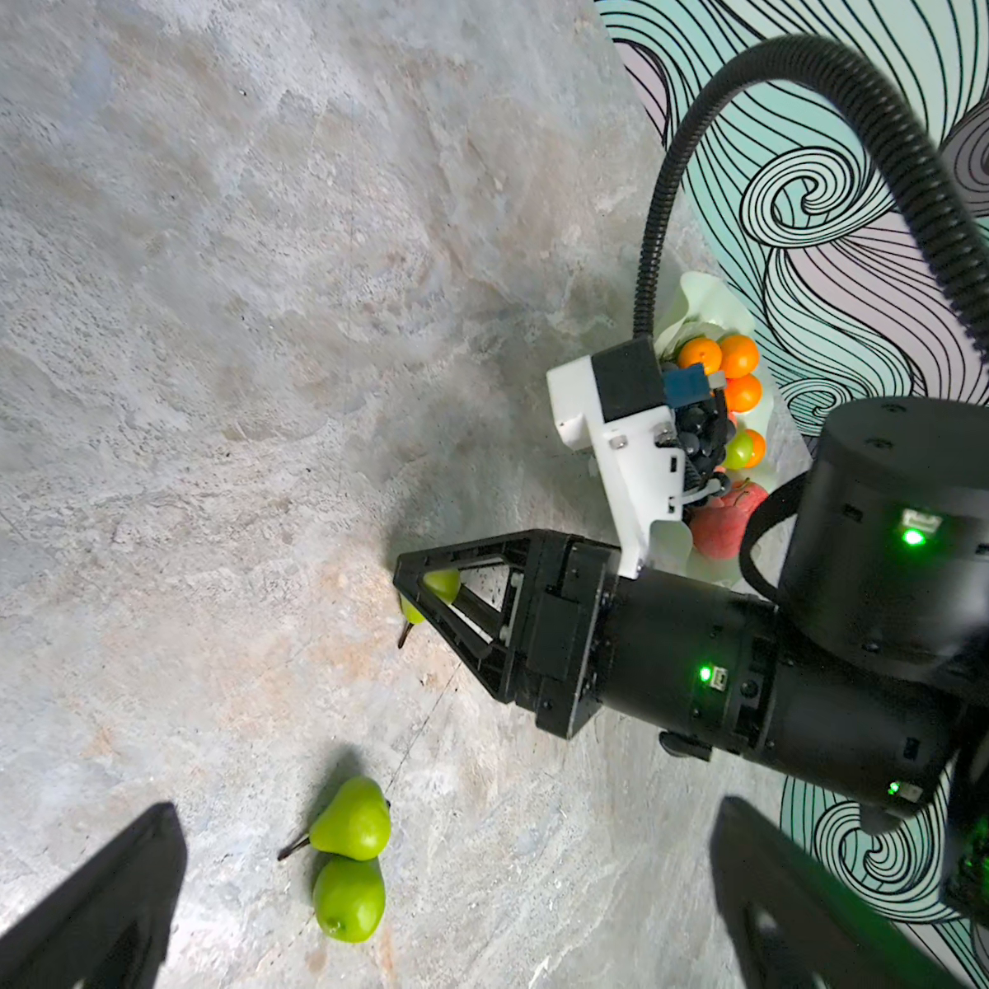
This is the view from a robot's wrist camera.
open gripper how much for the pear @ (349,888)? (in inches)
1.2 in or so.
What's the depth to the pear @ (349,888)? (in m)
I'd say 0.231 m.
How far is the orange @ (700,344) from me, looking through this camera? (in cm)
That's 42.8 cm.
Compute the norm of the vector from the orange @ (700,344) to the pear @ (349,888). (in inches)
Around 16.0 in.
